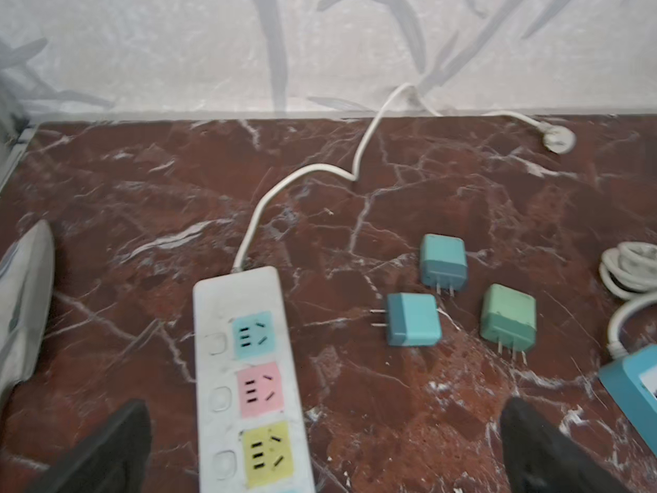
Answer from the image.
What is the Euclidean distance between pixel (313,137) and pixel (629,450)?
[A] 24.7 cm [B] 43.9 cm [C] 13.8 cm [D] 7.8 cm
[B] 43.9 cm
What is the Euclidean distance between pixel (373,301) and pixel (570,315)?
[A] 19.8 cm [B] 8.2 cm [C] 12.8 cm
[A] 19.8 cm
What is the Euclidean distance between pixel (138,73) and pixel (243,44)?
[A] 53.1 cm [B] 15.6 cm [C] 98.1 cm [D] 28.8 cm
[B] 15.6 cm
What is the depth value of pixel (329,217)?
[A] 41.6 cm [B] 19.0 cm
[A] 41.6 cm
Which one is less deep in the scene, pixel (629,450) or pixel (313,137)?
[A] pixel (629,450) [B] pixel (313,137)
[A] pixel (629,450)
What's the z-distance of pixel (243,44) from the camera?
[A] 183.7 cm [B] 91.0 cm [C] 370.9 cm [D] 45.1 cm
[D] 45.1 cm
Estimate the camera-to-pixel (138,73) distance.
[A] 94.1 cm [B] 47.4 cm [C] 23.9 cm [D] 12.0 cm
[B] 47.4 cm
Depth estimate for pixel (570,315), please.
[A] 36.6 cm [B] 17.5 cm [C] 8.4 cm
[A] 36.6 cm
